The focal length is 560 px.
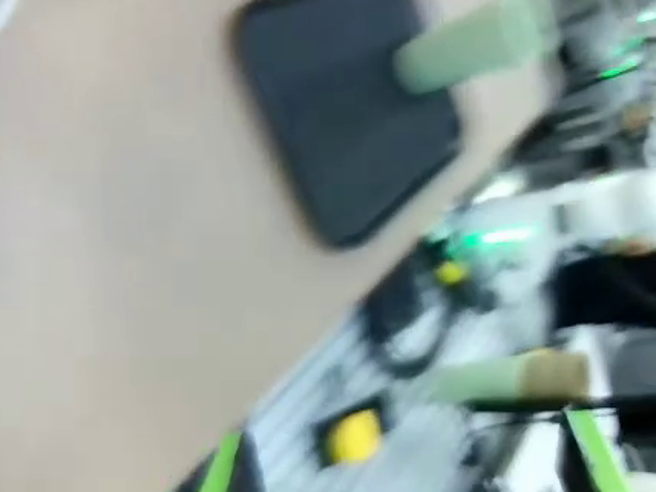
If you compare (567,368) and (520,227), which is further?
(520,227)

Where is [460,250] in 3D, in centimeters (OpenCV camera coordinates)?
(21.9, 0.8, 91.2)

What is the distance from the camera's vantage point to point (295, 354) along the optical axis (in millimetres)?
497

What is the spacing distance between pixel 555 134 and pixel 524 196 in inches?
67.96

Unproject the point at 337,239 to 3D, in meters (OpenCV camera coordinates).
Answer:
(0.009, -0.006, 0.543)

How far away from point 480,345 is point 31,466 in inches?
33.17

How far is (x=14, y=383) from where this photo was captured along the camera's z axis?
0.320 meters

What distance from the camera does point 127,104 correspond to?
406 mm

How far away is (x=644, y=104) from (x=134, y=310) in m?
2.446

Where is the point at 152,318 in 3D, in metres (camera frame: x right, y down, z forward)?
(-0.132, 0.054, 0.404)

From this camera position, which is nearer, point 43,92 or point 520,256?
point 43,92

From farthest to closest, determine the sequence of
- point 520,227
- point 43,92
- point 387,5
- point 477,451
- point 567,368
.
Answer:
1. point 520,227
2. point 477,451
3. point 567,368
4. point 387,5
5. point 43,92

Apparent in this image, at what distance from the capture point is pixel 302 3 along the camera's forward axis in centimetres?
55.1

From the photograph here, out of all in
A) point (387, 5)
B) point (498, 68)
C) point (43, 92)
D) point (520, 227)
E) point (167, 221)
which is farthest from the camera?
point (520, 227)

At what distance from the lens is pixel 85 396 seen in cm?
35.6

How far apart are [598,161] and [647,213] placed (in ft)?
5.481

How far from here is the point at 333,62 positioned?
22.66 inches

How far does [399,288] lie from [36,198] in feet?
1.881

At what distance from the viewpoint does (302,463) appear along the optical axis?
66.4cm

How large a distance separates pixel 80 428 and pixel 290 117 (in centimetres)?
33.3

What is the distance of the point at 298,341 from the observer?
19.82 inches

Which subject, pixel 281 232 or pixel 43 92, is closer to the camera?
pixel 43 92

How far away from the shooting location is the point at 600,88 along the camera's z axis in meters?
2.108
